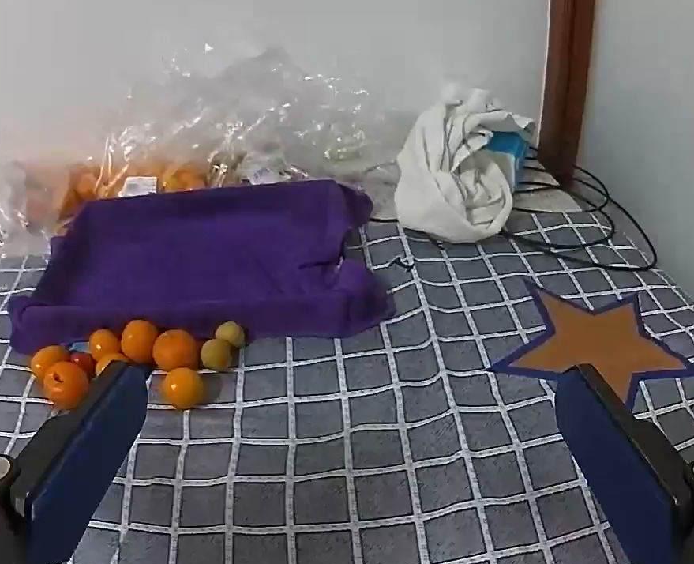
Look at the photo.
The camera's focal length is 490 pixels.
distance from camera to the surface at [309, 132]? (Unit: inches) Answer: 25.1 in.
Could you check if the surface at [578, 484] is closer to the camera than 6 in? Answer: No.
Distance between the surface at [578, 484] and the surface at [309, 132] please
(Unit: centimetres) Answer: 53.3 cm.
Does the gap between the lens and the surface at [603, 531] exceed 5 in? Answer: Yes.
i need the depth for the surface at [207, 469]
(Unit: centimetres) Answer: 33.5 cm.
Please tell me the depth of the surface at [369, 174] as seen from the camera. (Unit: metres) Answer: 0.639 m.
